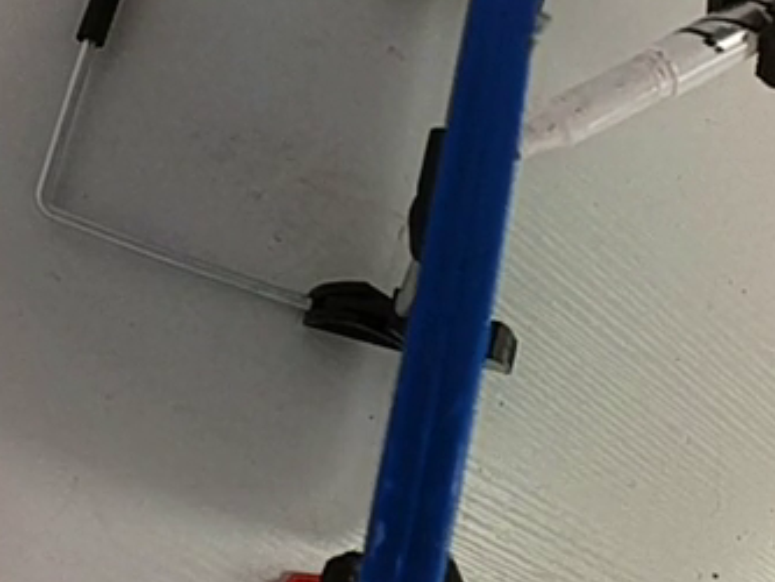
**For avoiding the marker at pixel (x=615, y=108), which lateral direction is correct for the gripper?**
Left

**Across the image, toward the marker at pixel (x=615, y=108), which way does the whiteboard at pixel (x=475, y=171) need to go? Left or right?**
Right

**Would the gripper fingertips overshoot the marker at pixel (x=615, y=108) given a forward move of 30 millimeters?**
No

